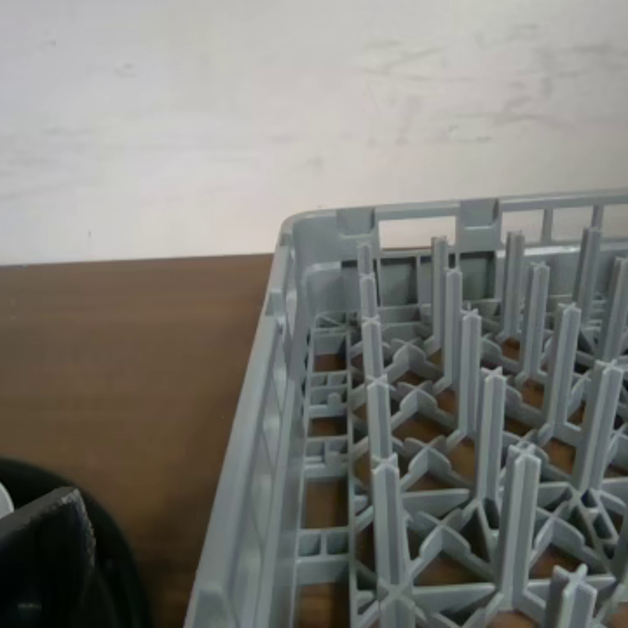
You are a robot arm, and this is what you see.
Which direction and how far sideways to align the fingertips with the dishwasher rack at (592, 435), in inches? right by 4.5in
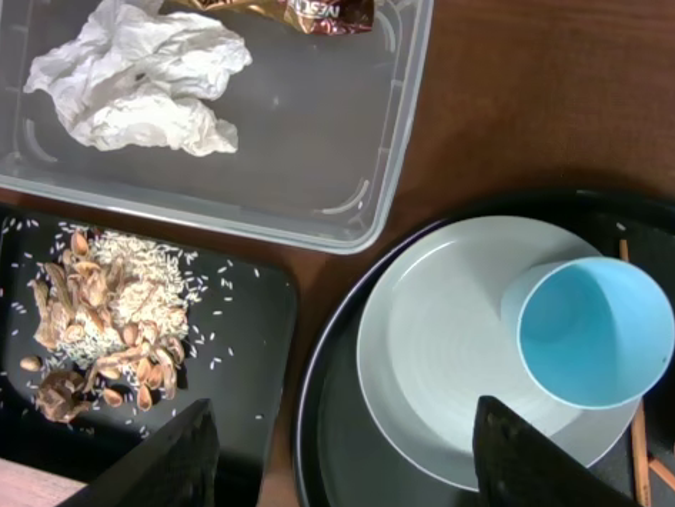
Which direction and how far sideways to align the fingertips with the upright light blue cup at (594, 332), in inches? right by 6.2in
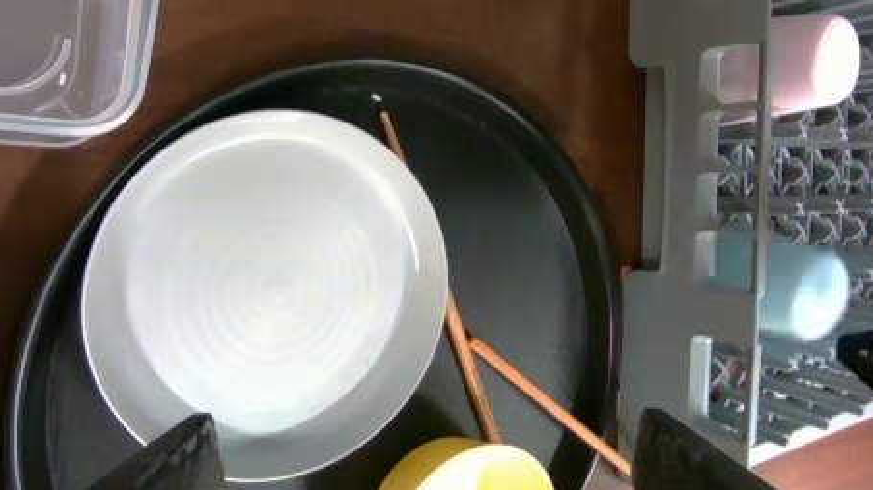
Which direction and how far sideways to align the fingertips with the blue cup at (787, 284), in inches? right by 9.2in
